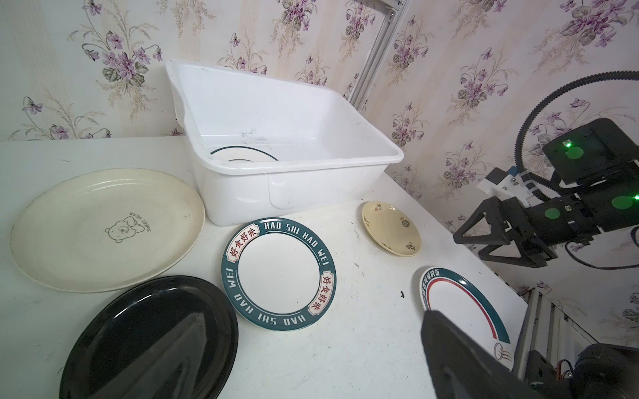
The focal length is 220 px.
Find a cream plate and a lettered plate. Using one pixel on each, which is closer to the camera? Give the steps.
Cream plate: pixel (391, 229), depth ≈ 53.8 cm
Lettered plate: pixel (278, 266), depth ≈ 36.3 cm
Depths: 36.3 < 53.8
Answer: lettered plate
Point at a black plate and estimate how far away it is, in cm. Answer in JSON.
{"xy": [147, 311], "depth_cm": 25.9}
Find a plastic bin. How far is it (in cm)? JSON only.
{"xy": [238, 107], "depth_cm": 53.5}
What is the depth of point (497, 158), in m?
0.593
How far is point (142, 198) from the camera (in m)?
0.360
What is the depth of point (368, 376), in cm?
30.3
